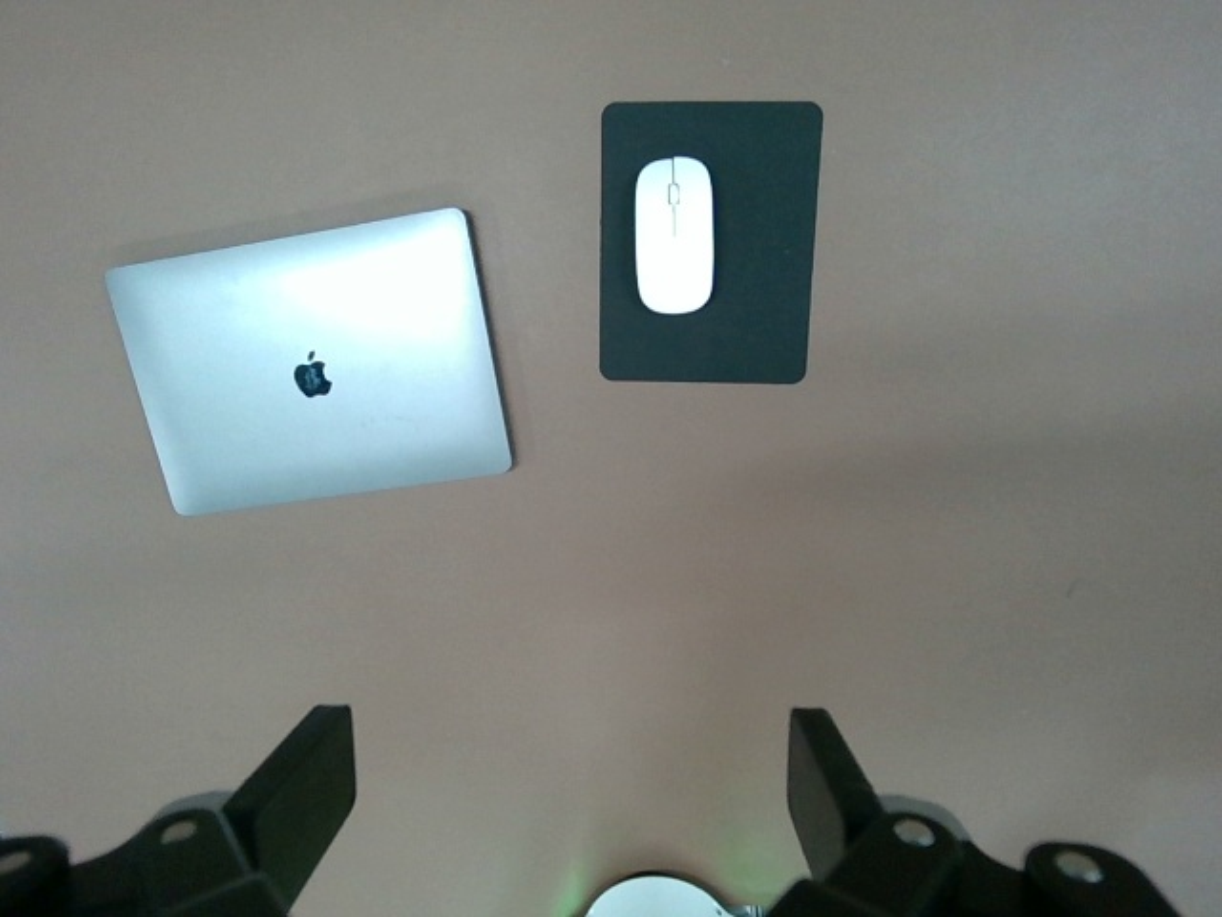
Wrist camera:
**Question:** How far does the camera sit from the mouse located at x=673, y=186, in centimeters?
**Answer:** 54.3 cm

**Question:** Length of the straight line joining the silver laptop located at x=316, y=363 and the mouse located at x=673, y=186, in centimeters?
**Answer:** 31.8 cm

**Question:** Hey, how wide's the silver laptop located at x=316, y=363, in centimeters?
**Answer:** 21.1 cm

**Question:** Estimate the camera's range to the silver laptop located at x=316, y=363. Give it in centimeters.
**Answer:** 60.3 cm

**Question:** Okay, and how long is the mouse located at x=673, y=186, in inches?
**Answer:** 4.5 in

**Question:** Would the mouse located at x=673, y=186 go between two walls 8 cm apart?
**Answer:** yes

